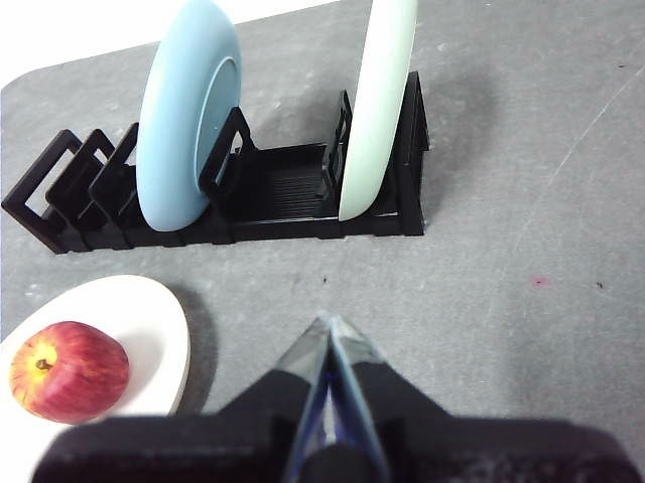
Prompt: Could you tell me whether the apple would fit into a gap 5 cm wide?
Response: Nope.

Prompt: Looking at this photo, is the blue plate at (x=186, y=111) or the yellow plate at (x=151, y=323) farther from where the picture was taken?
Response: The yellow plate.

Prompt: What is the depth value of the apple?
Response: 31.4 cm.

Prompt: Give the depth of the rack relative to the camera.
Response: 44.7 cm.

